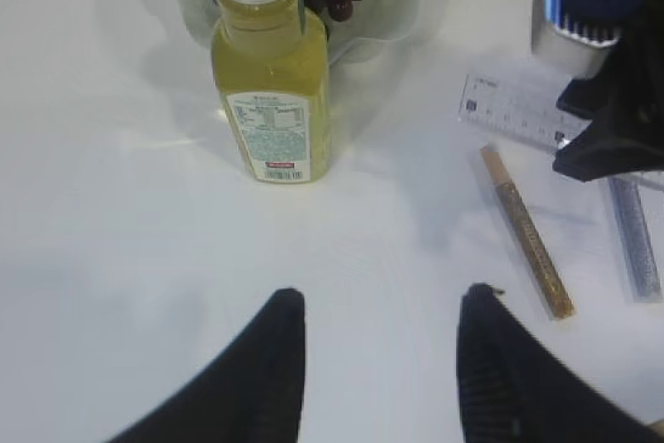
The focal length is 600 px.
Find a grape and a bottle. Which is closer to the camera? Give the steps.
Grape: pixel (339, 11), depth ≈ 43.8 cm
Bottle: pixel (269, 44), depth ≈ 29.2 cm
Compare the depths: 29.2 < 43.8
Closer to the camera: bottle
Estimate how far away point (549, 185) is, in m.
0.436
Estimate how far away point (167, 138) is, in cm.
43.8
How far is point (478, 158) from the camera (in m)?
0.443
